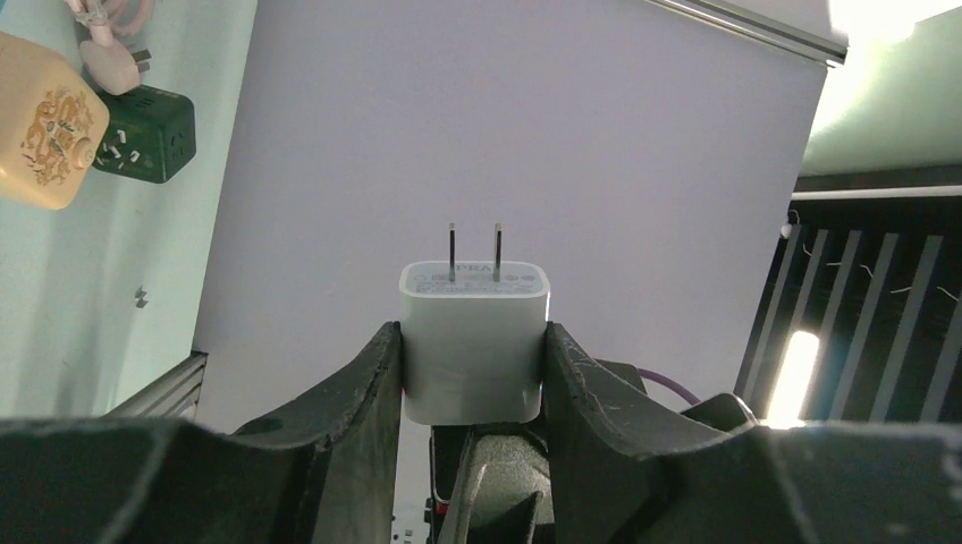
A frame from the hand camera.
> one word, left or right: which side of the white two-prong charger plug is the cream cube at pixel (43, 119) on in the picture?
left
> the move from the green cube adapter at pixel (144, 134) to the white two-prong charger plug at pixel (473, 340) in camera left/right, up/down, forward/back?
right: 0.249 m; down: 0.122 m; back: 0.225 m
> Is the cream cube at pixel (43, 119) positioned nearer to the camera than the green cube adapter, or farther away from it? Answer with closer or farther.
closer
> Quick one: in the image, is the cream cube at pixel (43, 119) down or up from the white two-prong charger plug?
up
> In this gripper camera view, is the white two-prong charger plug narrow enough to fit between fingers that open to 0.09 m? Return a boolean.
true
